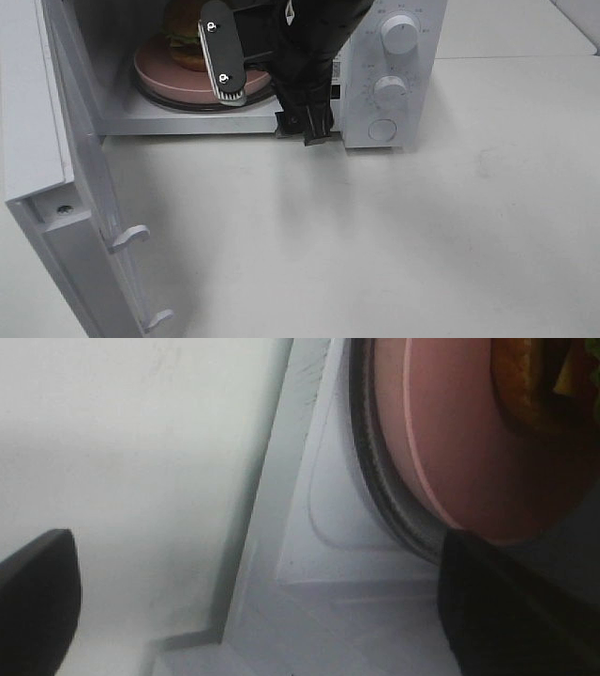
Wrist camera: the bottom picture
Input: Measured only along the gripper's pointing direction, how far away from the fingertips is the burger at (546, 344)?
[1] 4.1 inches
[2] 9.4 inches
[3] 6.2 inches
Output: 3
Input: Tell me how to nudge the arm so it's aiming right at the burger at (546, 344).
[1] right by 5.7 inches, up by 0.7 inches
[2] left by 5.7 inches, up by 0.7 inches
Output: 1
